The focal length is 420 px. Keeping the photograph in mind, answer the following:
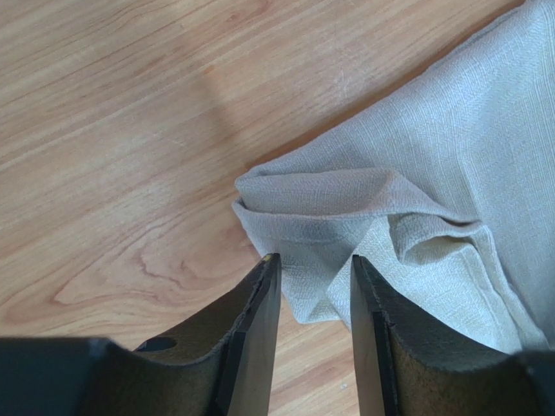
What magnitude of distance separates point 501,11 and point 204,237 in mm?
159

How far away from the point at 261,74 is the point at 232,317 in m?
0.11

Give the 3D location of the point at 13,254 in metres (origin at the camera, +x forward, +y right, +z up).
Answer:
(0.180, -0.107, -0.019)

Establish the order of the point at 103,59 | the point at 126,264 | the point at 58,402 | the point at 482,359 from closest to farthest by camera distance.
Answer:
the point at 58,402
the point at 482,359
the point at 103,59
the point at 126,264

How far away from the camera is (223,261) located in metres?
0.19

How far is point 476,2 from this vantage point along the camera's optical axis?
165 millimetres

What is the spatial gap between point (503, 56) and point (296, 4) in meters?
0.09

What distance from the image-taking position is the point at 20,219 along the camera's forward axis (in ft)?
0.58

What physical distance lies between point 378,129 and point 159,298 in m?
0.12

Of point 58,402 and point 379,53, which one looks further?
point 379,53

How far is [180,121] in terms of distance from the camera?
16.9 cm

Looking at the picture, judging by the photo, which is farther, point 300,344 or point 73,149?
point 300,344

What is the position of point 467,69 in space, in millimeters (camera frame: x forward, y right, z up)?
(168, 79, 58)

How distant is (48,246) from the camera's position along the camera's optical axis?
181mm

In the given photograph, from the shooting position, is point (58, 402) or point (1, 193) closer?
point (58, 402)

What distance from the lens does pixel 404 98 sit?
0.561 ft

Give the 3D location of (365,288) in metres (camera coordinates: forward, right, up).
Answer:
(0.109, 0.023, -0.021)

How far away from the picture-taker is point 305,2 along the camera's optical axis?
158 millimetres

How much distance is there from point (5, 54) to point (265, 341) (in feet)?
0.45

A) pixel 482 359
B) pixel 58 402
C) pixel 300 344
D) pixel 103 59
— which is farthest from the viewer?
pixel 300 344

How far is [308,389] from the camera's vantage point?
0.747 ft

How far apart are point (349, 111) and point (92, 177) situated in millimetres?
107

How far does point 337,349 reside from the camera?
0.22m
